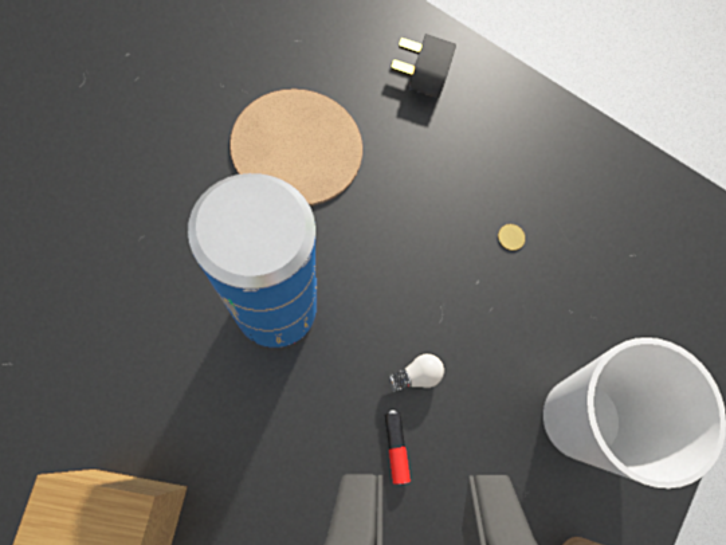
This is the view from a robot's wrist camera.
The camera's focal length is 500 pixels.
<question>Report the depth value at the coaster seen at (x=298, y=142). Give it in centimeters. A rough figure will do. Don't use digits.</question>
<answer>Thirty-seven centimetres</answer>
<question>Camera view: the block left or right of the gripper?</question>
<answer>Left</answer>
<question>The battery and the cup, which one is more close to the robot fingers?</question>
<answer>The battery</answer>
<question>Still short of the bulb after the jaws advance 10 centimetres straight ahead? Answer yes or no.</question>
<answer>Yes</answer>
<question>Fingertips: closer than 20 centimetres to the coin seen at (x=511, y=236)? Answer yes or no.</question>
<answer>No</answer>
